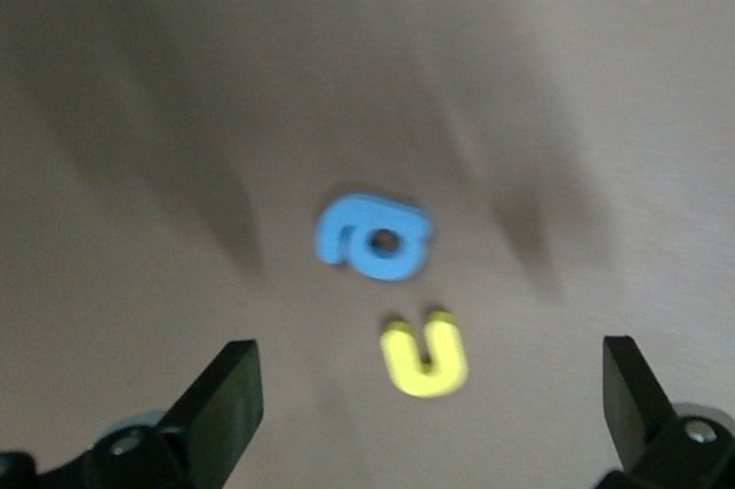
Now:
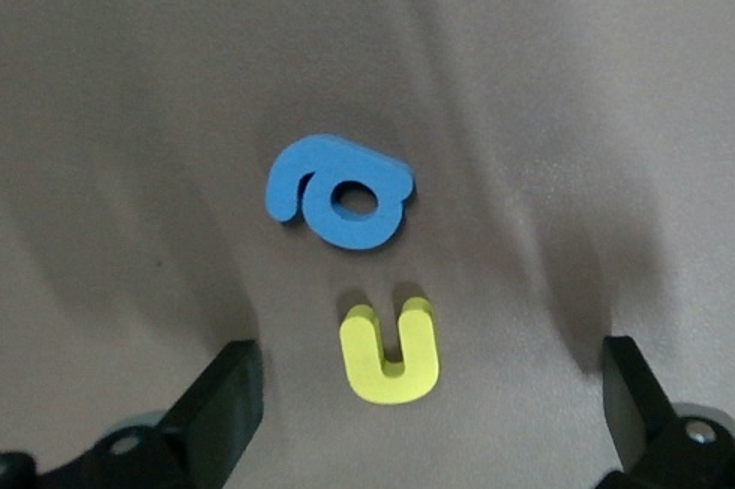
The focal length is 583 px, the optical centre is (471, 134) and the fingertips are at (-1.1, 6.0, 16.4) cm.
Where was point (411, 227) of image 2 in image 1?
[434, 260]
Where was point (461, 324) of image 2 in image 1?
[481, 331]
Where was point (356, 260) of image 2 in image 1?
[391, 287]
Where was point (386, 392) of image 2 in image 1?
[424, 387]
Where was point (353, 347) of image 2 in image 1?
[394, 354]
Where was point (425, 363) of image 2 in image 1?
[452, 363]
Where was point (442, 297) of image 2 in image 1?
[462, 311]
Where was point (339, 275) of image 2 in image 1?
[379, 299]
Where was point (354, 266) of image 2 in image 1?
[390, 292]
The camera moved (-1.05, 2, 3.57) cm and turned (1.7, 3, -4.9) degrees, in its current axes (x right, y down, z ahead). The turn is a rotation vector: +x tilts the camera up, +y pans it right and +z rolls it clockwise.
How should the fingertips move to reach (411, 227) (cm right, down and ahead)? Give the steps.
In image 1: (434, 260)
Lens distortion: small
With the camera's turn undone = (434, 260) rotated by (-1.7, -3, 4.9) degrees = (391, 274)
Shift in y = 274 − 227 = 47 px
Pixels from centre = 274 − 134 = 140 px
Depth = (focal length × move down − pixels from centre × move ahead) / shift = (583 × 2 − 140 × 3.57) / 47 = (1166 − 499.8) / 47 = 666.2 / 47 = 14.2 cm
Right of the camera = (x − centre x) × depth / focal length = (411 − 471) × 14.2 / 583 = -1.5 cm
Down from the camera = (y − centre y) × depth / focal length = (227 − 134) × 14.2 / 583 = 2.3 cm
Offset = (right, down, depth) − fingertips = (-1.5, 2.3, 14.2) − (-1.1, 6.0, 16.4) = (-0.4, -3.7, -2.2) cm
Between the fingers? no
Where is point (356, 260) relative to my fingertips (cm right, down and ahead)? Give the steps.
In image 1: (391, 287)
Lens distortion: small
With the camera's turn undone = (391, 287) rotated by (-1.7, -3, 4.9) degrees = (345, 298)
Shift in y = 298 − 260 = 38 px
Pixels from centre = 298 − 134 = 164 px
Depth = (focal length × move down − pixels from centre × move ahead) / shift = (583 × 2 − 164 × 3.57) / 38 = (1166 − 585.48) / 38 = 580.52 / 38 = 15.3 cm
Right of the camera = (x − centre x) × depth / focal length = (356 − 471) × 15.3 / 583 = -3.0 cm
Down from the camera = (y − centre y) × depth / focal length = (260 − 134) × 15.3 / 583 = 3.3 cm
Offset = (right, down, depth) − fingertips = (-3.0, 3.3, 15.3) − (-1.1, 6.0, 16.4) = (-1.9, -2.7, -1.1) cm
Between the fingers? no
